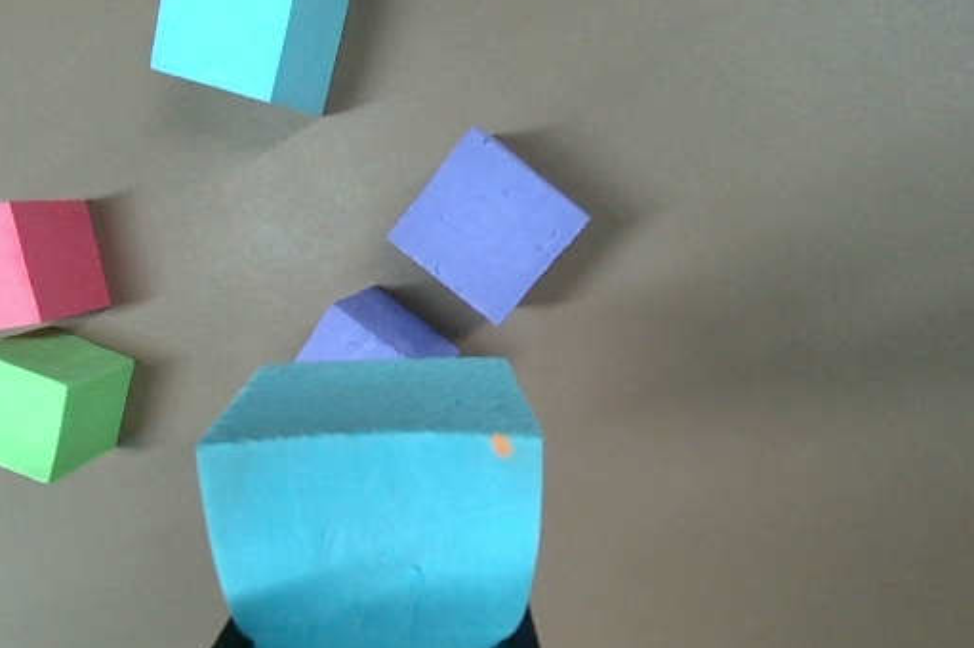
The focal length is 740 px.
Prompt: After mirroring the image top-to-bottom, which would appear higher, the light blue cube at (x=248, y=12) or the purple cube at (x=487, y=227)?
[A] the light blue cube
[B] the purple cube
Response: B

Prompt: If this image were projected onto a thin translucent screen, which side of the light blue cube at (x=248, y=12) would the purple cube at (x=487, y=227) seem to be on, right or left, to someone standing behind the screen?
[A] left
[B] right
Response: A

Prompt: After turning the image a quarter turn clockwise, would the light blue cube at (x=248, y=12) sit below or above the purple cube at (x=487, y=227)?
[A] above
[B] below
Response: A

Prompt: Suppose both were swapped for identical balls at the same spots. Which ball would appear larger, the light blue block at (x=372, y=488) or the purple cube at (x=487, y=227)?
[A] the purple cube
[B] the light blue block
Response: B

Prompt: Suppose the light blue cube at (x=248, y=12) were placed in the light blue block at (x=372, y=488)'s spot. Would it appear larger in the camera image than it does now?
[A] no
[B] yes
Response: B

